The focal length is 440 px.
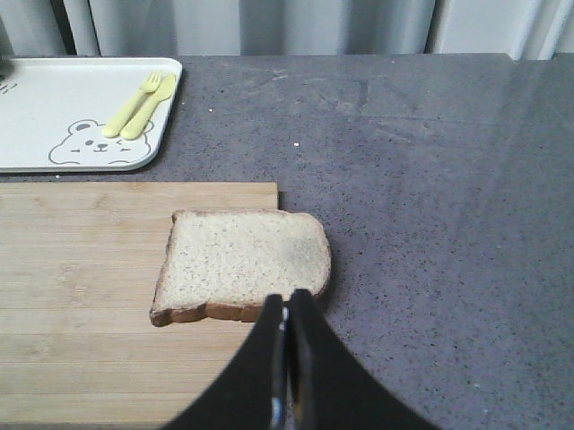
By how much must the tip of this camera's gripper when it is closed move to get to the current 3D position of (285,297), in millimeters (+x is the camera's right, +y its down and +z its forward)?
(-2, 37, 211)

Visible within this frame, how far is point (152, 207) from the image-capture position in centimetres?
42.9

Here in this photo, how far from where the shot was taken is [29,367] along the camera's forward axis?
1.022ft

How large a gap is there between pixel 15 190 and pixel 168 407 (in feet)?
0.937

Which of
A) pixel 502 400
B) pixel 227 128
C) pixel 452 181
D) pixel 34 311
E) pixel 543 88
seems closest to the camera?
pixel 502 400

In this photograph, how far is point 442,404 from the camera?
30.9 cm

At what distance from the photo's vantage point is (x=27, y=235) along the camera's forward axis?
15.81 inches

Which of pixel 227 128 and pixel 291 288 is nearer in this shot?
pixel 291 288

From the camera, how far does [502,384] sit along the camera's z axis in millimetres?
318

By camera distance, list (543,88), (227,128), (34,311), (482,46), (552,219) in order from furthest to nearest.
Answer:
1. (482,46)
2. (543,88)
3. (227,128)
4. (552,219)
5. (34,311)

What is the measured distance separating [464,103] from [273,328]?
59.4cm

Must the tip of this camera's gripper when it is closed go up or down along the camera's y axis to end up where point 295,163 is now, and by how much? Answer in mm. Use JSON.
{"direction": "up", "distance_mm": 80}

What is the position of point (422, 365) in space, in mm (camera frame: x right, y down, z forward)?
(103, 120, 330)

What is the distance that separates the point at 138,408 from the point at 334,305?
0.165 meters

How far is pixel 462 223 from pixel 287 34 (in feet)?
1.482

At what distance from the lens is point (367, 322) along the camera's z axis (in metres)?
0.356

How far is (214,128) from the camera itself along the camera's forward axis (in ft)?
1.839

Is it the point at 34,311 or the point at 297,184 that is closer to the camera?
the point at 34,311

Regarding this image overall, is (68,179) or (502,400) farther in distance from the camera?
(68,179)

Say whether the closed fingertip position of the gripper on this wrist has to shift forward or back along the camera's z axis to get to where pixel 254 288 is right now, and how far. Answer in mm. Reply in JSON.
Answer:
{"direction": "forward", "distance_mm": 225}

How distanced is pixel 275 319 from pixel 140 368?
25.3 cm

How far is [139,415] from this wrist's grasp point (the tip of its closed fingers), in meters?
0.224

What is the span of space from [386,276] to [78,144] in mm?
383

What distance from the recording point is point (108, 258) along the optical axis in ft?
1.257

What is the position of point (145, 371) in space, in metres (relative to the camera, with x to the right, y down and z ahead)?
(-0.096, 0.116, 0.310)

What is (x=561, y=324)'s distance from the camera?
35.3cm

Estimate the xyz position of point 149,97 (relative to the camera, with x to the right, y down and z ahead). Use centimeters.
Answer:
(-18.3, -14.6, 60.2)
